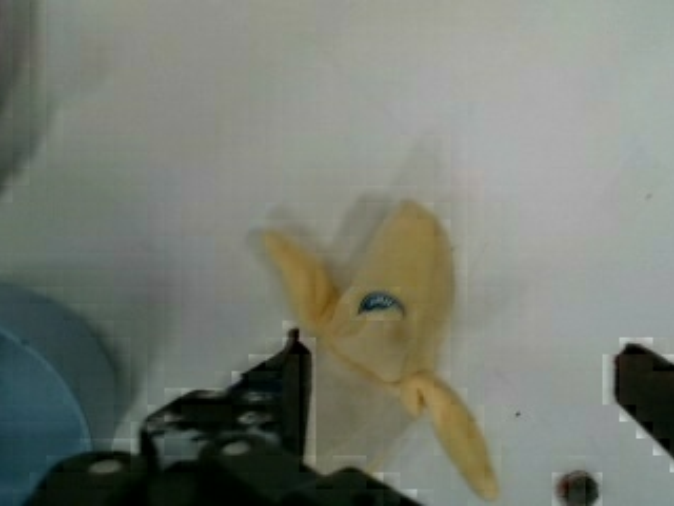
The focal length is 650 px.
[request] What distance separates the surface at <563, 152> from the camera? Tell me briefly.
[reply] Looks like 11.1 inches.
[request] need distance the white counter near <561, 159> to the surface at <563, 152>
Tell me briefly.
[reply] It's about 0.1 inches.
[request] what depth is the white counter near <561, 159> at
Tell me briefly.
[reply] It's about 11.1 inches away.
[request] What's the depth to the surface at <215, 308>? Tell me briefly.
[reply] About 11.4 inches from the camera.
